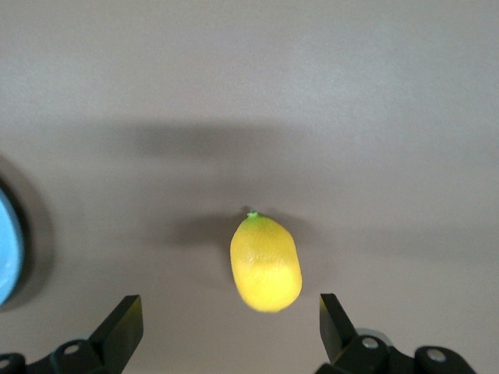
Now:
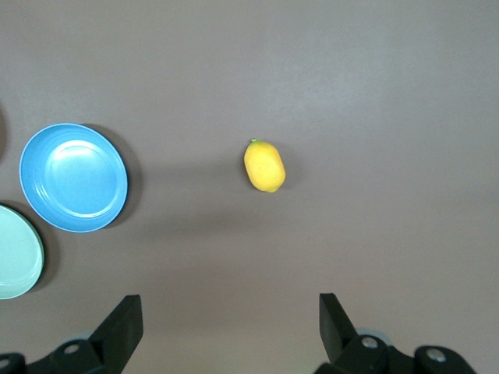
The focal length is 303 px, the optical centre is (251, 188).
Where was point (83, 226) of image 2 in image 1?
out of view
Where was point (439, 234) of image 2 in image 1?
out of view
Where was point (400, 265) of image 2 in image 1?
out of view
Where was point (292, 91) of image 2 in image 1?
[328, 134]
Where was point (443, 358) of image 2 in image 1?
on the gripper
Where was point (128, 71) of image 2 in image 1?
[30, 57]
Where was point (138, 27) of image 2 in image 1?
out of view
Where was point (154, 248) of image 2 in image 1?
hidden
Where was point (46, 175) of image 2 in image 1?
out of view
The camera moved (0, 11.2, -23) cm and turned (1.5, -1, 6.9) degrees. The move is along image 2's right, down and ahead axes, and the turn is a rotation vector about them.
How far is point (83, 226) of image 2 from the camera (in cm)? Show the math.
Match in image 1: out of view, so can't triangulate
Depth ~ 56.3 cm
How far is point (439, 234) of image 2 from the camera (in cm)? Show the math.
Match in image 1: out of view, so can't triangulate
Depth ~ 53.9 cm
